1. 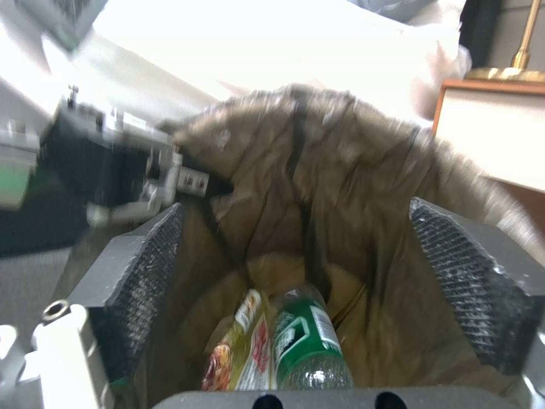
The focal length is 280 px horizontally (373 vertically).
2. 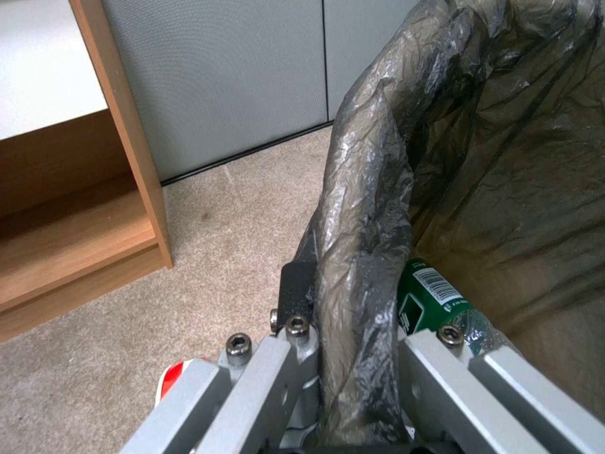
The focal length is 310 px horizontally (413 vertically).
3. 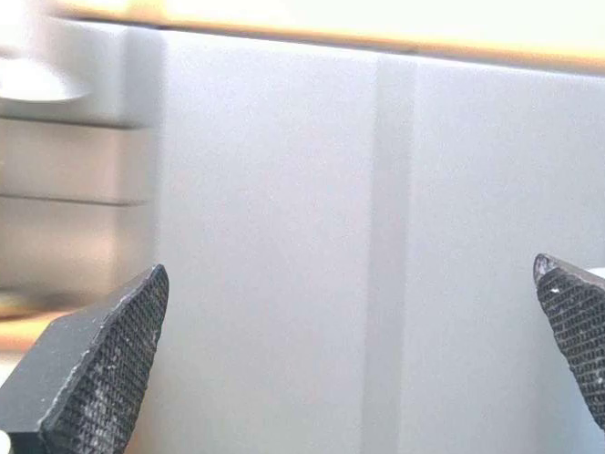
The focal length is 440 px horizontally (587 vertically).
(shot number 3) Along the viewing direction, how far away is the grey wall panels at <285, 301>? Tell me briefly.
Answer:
Somewhere near 88.7 centimetres.
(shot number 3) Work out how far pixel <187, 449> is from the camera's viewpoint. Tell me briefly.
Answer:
It's 90.1 centimetres away.
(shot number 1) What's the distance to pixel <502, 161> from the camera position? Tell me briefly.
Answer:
I'd say 61.8 centimetres.
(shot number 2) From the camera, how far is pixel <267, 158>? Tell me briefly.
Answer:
The depth is 89.4 centimetres.
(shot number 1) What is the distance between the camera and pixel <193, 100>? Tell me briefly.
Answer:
43.8 centimetres or so.
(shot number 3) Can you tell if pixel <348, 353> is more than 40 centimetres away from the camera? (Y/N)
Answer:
Y
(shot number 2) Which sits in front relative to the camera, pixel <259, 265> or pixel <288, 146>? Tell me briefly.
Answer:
That would be pixel <259, 265>.
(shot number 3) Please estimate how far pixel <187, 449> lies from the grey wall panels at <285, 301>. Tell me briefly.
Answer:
My estimate is 30.8 centimetres.
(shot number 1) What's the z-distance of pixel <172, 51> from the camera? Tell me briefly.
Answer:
It's roughly 38.3 centimetres from the lens.
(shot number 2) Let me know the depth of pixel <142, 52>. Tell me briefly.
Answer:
Its depth is about 70.9 centimetres.
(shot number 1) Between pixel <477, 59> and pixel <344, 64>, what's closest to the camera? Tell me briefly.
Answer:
The closer one is pixel <344, 64>.
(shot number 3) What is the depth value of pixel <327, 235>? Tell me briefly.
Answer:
Approximately 88.2 centimetres.
